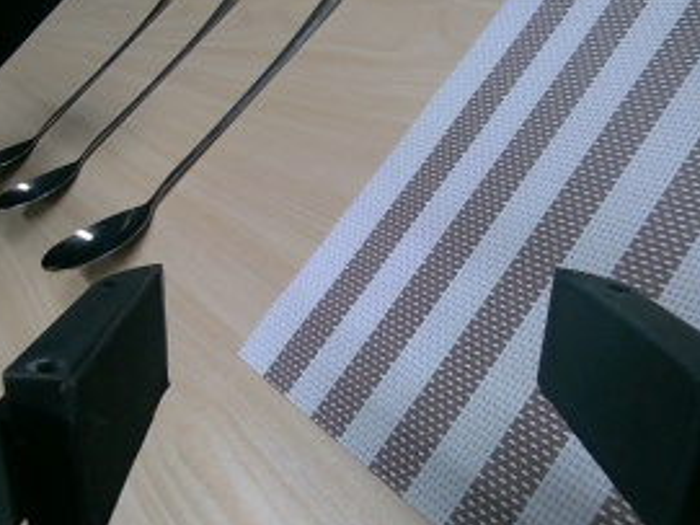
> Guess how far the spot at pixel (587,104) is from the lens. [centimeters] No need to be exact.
Around 17 cm.
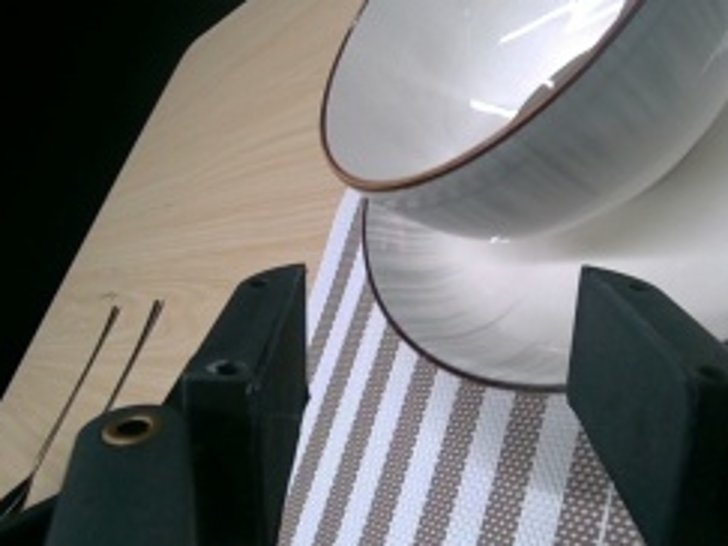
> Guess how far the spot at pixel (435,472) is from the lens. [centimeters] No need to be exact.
Around 19 cm.
